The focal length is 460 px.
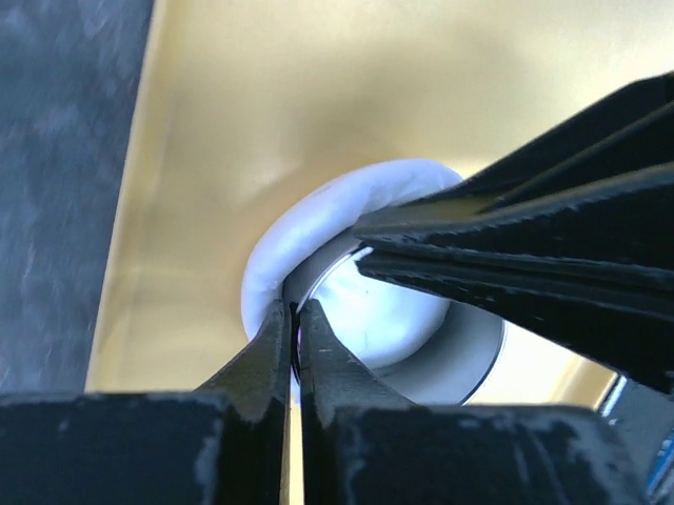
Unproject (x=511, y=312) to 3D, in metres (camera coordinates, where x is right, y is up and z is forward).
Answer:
(0.035, -0.012, 0.096)

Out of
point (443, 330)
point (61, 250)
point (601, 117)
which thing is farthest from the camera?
point (443, 330)

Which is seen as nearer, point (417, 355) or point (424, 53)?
point (424, 53)

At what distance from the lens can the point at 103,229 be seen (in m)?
0.137

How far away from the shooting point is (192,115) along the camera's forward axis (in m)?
0.133

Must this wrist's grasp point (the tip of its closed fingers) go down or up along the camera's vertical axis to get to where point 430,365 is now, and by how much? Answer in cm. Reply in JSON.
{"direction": "down", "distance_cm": 2.1}

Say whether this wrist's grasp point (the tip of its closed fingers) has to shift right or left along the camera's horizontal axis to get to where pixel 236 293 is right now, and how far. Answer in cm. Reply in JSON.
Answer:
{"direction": "left", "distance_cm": 2.2}

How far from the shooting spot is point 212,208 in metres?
0.145

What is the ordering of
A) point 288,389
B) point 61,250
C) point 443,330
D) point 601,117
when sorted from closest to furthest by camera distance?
point 288,389
point 601,117
point 61,250
point 443,330

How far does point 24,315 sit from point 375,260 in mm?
114

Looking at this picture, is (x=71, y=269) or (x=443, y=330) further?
(x=443, y=330)

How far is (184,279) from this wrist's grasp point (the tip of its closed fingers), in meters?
0.040

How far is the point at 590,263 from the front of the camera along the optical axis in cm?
7.8

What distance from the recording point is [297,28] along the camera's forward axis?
0.437 feet

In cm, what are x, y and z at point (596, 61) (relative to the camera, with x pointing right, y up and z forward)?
(9.2, 6.8, 16.8)

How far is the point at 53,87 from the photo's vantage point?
0.391 feet

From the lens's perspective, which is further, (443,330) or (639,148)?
(443,330)

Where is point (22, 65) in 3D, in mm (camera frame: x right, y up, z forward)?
(-84, 50, 115)

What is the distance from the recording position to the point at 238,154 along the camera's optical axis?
14.1 cm

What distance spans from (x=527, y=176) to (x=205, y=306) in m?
0.109

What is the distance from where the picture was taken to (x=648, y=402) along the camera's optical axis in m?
0.255

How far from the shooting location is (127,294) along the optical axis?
0.482 ft

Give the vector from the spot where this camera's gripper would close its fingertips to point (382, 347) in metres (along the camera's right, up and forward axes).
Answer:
(0.030, -0.015, 0.018)

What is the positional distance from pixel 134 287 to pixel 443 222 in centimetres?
10.3

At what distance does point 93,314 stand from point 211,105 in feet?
0.260

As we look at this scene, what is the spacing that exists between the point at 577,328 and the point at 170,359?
0.131 meters

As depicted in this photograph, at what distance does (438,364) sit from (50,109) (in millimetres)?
147
